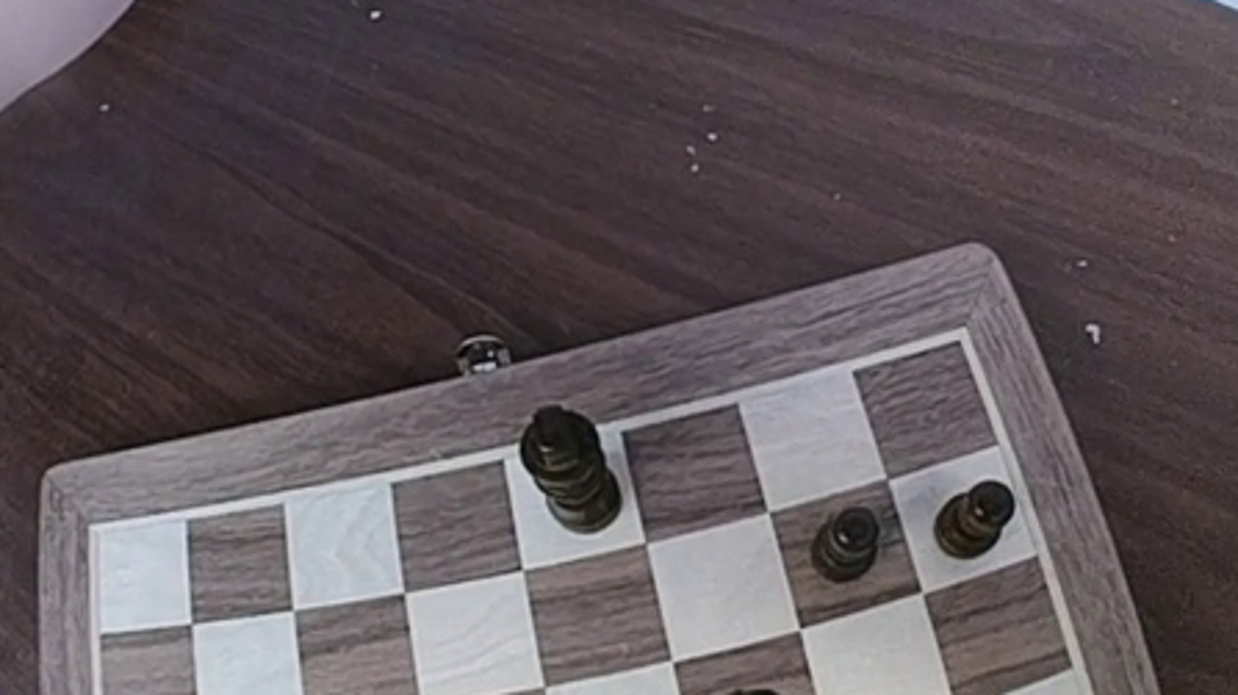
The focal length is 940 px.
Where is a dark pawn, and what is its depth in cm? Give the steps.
Pixel: (563, 455)
Opposite edges: (540, 487), (602, 451)
Size in the image = √((602 − 540)² + (487 − 451)²) = 72 px
True size ≈ 1.5 cm
Distance = focal length × true size / size in the image = 940 × 1.5 / 72 = 19.6 cm
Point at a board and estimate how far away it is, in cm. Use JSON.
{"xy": [366, 549], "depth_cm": 23.0}
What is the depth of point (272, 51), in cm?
36.2
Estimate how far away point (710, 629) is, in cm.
20.4
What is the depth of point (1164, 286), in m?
0.24
